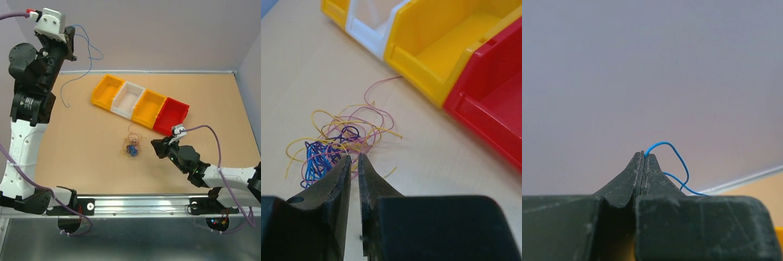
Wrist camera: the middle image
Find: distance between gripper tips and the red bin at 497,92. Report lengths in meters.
Approx. 0.203 m.
